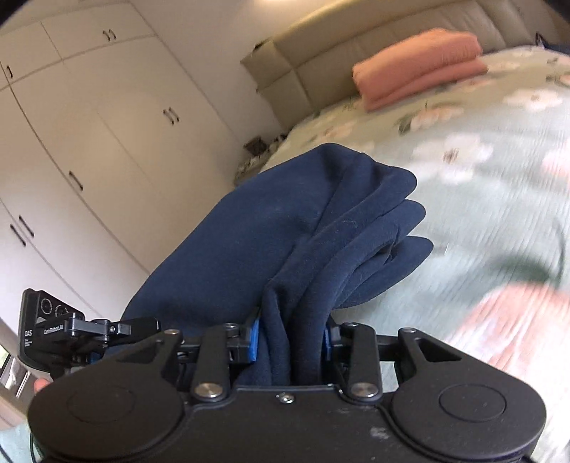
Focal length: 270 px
Is the floral bedspread at (481,199) nearer to the point the photo was taken from than the spot at (115,250)?
Answer:
yes
Is the spot at (260,56) nearer to the point the photo was taken from than the spot at (254,115)?
Answer:
yes
Is the spot at (182,133) nearer to the point the photo was taken from than the spot at (374,101)?
Answer:
no
Is the spot at (354,76) nearer to the point the photo was taken from than the spot at (178,122)?
Answer:
yes
Distance from the spot at (115,250) to the floral bedspread at (481,199) in m? No need to be exact.
Answer:
1.5
Estimate how far the spot at (254,115) lies from the spot at (354,76) in the physical scene. (in m) No need to be exact.
Answer:
1.1
